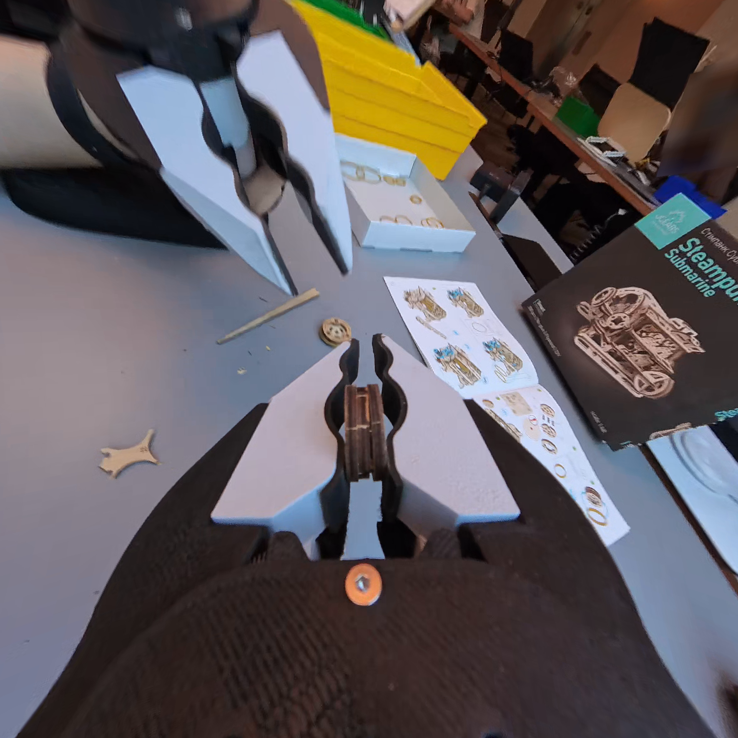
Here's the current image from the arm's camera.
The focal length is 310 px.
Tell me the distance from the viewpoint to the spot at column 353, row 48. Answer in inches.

Estimated at 19.9 in.

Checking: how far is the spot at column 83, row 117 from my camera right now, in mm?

It's about 192 mm away.

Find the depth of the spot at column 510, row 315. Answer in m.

The depth is 0.401 m.

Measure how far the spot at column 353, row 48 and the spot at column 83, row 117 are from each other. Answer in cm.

My estimate is 50.6 cm.

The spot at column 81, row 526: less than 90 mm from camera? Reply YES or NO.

NO

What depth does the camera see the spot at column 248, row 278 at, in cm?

Maybe 27.1 cm.

